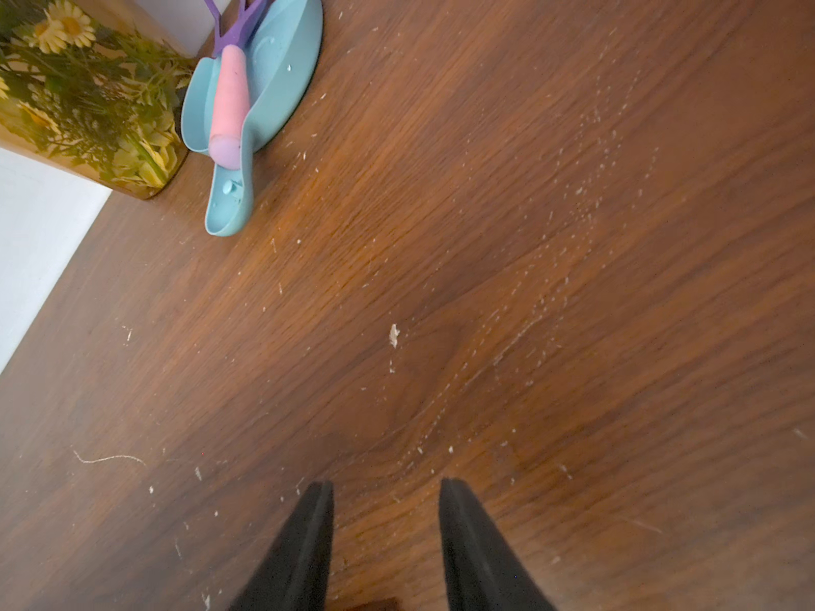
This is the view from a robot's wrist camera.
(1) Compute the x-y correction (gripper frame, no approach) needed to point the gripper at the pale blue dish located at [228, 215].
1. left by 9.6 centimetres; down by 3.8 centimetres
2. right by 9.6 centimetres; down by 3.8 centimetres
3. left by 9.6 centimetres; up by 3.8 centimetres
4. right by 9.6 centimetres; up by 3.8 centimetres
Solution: 3
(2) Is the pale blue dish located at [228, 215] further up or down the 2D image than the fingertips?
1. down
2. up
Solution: 2
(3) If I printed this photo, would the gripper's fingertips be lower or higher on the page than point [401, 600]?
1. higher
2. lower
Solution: 1
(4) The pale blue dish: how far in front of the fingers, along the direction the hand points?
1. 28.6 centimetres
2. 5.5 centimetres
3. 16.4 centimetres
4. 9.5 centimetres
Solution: 3
